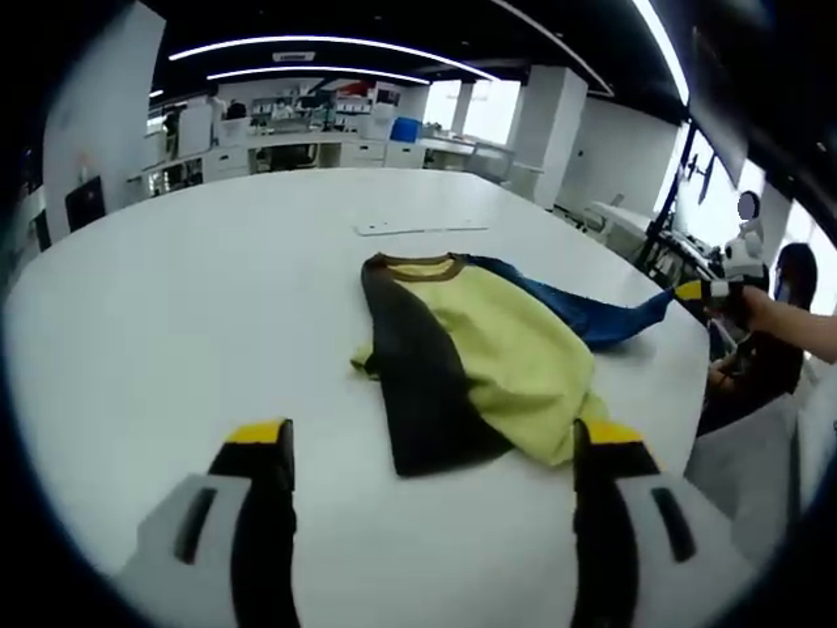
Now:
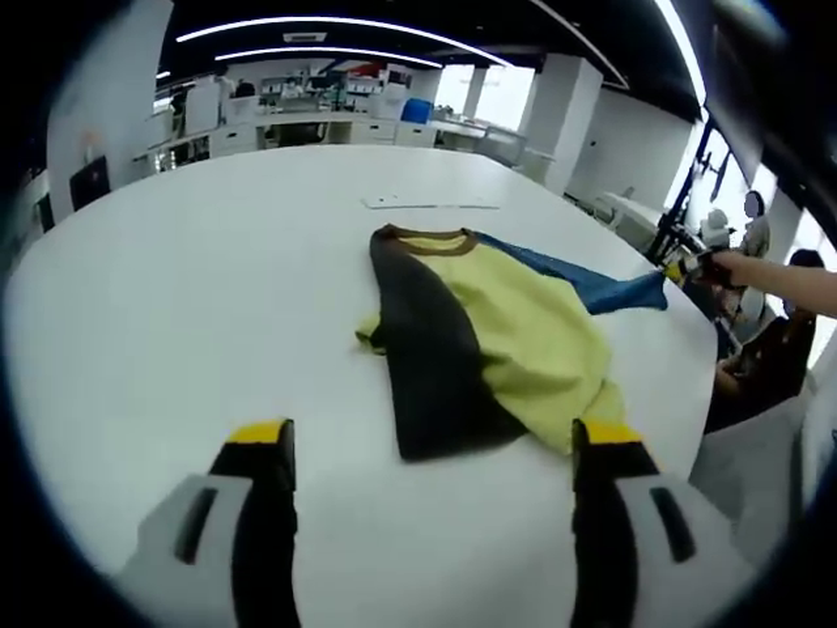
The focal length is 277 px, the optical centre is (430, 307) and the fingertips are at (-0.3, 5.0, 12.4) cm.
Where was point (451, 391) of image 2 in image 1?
[435, 416]
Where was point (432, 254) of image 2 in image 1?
[419, 280]
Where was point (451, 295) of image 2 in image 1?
[437, 321]
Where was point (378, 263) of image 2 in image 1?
[369, 292]
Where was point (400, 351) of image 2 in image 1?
[394, 378]
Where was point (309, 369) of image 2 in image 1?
[307, 394]
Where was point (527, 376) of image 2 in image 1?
[510, 396]
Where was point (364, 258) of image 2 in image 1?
[356, 287]
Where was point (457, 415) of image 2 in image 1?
[447, 434]
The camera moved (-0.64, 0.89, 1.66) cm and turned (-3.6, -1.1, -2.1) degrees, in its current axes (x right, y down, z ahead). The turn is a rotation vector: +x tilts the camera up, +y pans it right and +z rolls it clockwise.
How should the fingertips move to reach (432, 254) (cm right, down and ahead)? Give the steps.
Same point in image 1: (419, 280)
Lens distortion: small
Corrected for the turn = (419, 280) rotated by (3.6, 1.1, 2.1) degrees = (426, 262)
Parallax in y = 262 − 254 = 8 px, too small to triangulate
Estimated depth ≈ 34.8 cm
Right of the camera = (x − centre x) × depth / focal length = (432 − 430) × 34.8 / 277 = 0.3 cm
Down from the camera = (y − centre y) × depth / focal length = (254 − 307) × 34.8 / 277 = -6.7 cm
From the fingertips = (right, down, depth) − fingertips = (0.3, -6.7, 34.8) − (-0.3, 5.0, 12.4) = (0.6, -11.7, 22.4) cm
Between the fingers? no
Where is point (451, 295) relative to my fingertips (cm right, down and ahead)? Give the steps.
Same point in image 1: (437, 321)
Lens distortion: small
Corrected for the turn = (437, 321) rotated by (3.6, 1.1, 2.1) degrees = (442, 304)
Parallax in x = 442 − 451 = -9 px, too small to triangulate
Estimated depth ≈ 23.7 cm
Right of the camera = (x − centre x) × depth / focal length = (451 − 430) × 23.7 / 277 = 1.8 cm
Down from the camera = (y − centre y) × depth / focal length = (295 − 307) × 23.7 / 277 = -1.0 cm
From the fingertips = (right, down, depth) − fingertips = (1.8, -1.0, 23.7) − (-0.3, 5.0, 12.4) = (2.1, -6.0, 11.3) cm
Between the fingers? no
